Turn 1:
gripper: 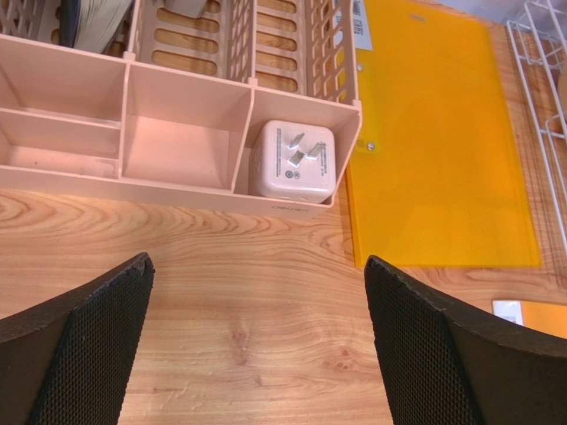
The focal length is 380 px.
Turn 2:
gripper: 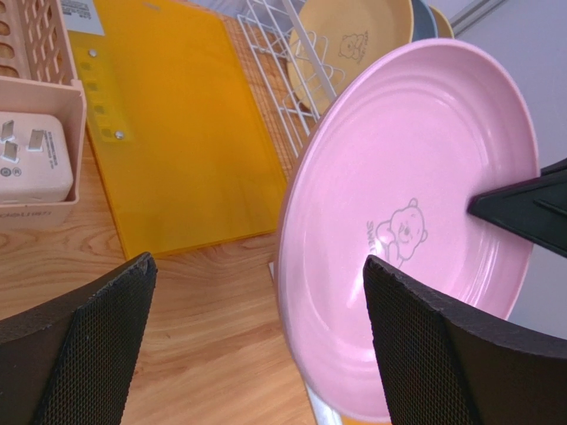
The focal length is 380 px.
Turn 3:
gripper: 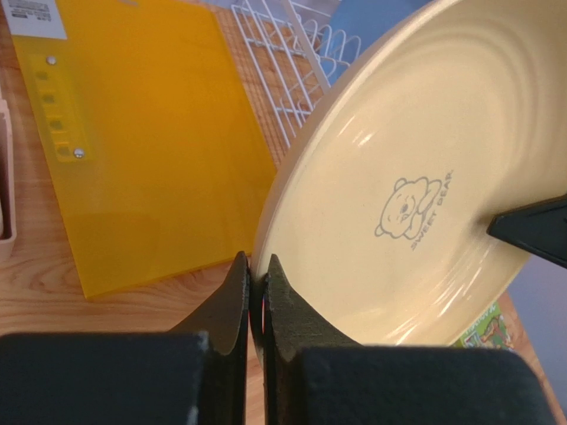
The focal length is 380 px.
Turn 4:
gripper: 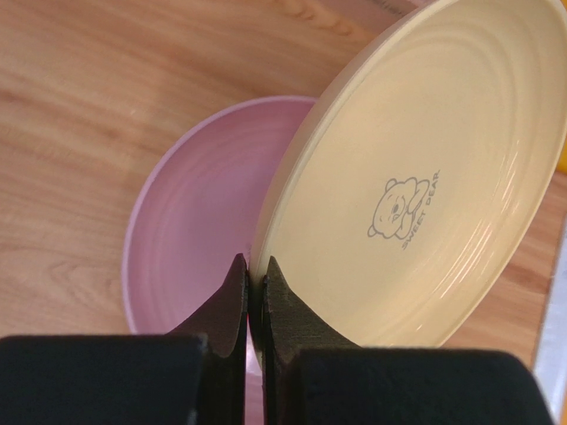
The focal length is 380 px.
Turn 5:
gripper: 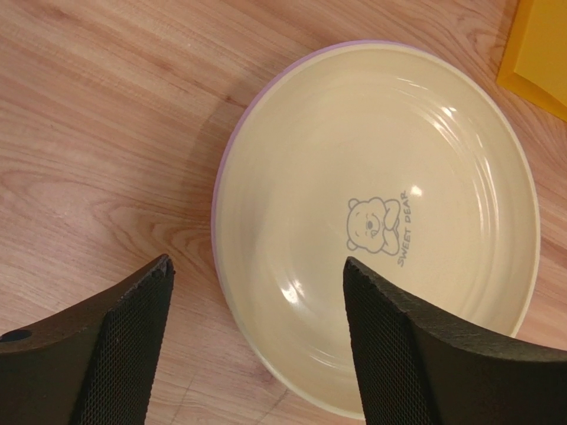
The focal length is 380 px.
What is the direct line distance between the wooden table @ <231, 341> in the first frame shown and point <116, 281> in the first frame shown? ~7.9 inches
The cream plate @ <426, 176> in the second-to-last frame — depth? ~7.1 inches
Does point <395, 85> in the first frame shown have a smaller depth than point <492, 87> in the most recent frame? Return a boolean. false
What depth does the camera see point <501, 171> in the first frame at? ~17.6 inches
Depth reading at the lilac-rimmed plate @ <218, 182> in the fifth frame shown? ~6.9 inches
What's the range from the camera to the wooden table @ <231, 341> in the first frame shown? ~11.5 inches
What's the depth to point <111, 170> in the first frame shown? ~11.2 inches
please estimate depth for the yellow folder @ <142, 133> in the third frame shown ~13.6 inches
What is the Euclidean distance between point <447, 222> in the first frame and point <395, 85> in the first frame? ~6.0 inches
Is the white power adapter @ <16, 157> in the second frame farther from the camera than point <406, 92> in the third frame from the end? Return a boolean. true
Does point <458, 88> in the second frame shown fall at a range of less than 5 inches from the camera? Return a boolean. false
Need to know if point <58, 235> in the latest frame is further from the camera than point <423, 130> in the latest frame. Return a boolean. false
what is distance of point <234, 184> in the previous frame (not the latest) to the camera ~9.4 inches
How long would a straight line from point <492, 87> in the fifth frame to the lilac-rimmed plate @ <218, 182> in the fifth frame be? ~8.5 inches
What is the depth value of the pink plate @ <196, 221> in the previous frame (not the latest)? ~9.0 inches
